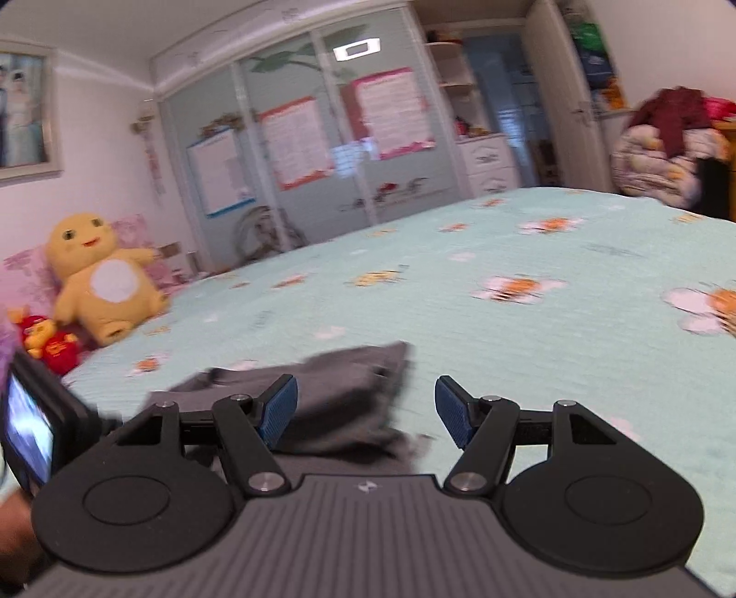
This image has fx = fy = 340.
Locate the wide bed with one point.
(529, 258)

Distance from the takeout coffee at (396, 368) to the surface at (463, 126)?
no takeout coffee in this image

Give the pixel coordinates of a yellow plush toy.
(104, 281)

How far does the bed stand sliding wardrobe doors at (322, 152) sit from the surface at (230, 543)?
243.7 centimetres

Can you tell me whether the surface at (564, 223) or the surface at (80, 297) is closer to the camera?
the surface at (564, 223)

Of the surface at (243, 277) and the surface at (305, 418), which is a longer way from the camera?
the surface at (243, 277)

